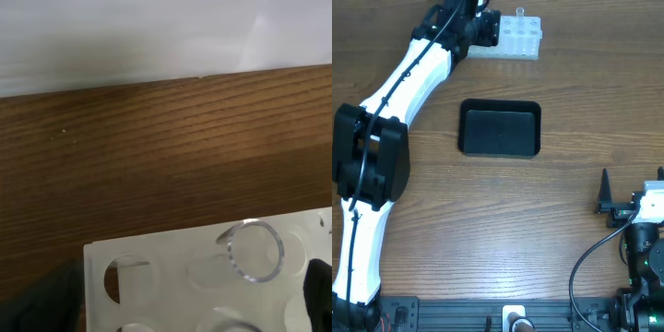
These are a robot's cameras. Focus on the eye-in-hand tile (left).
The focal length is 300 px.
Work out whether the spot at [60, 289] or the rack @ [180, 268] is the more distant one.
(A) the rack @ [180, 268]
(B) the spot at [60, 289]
A
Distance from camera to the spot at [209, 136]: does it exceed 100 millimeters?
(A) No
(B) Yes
B
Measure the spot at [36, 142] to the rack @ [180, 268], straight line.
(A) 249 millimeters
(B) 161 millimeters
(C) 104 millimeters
B
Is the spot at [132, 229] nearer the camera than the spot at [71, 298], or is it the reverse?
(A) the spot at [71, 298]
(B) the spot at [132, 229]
A
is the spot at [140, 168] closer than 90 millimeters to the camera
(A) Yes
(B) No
B
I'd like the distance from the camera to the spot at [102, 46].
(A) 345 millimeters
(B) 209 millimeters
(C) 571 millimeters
B
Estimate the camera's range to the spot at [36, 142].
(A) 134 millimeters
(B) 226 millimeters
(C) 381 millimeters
B
